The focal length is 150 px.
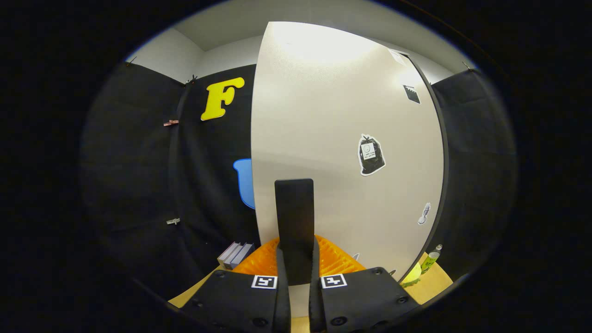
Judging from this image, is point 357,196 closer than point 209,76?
Yes

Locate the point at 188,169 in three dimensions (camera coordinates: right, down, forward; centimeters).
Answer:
(-65.4, -1.7, 71.3)

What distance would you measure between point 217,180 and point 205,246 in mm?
549

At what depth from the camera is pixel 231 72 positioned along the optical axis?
689mm

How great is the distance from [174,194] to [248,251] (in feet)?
2.230

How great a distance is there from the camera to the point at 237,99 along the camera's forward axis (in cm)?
69.8

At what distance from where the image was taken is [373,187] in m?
0.156

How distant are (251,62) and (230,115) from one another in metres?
0.482

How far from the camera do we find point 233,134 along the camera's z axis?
708 millimetres

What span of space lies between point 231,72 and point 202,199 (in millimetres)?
914

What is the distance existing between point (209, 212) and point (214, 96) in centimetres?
78.5

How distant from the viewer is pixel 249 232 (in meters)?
0.737

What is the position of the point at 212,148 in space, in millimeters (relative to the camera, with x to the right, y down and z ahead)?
(-473, -150, 711)

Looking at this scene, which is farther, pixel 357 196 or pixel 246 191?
pixel 246 191

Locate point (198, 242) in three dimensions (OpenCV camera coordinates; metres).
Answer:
(-0.664, 0.527, 0.727)

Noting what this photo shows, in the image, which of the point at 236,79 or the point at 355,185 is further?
the point at 236,79

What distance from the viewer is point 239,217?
0.731m

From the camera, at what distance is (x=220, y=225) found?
735 millimetres

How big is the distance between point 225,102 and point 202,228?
34.23 inches

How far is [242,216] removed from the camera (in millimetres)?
731

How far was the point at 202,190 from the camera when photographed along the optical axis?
0.721m
